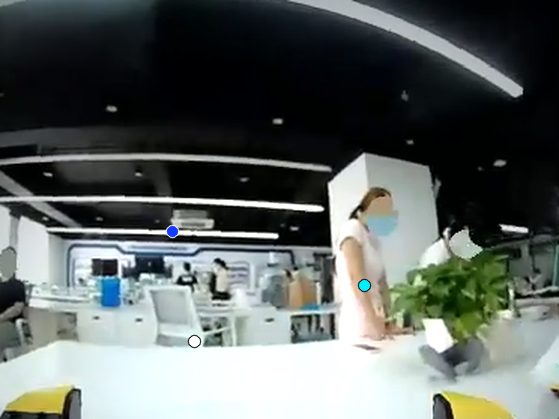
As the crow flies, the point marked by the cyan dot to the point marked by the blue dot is 4.15 m.
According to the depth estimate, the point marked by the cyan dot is 1.32 m from the camera.
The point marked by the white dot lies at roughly 2.00 m from the camera.
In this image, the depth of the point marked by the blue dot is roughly 4.90 m.
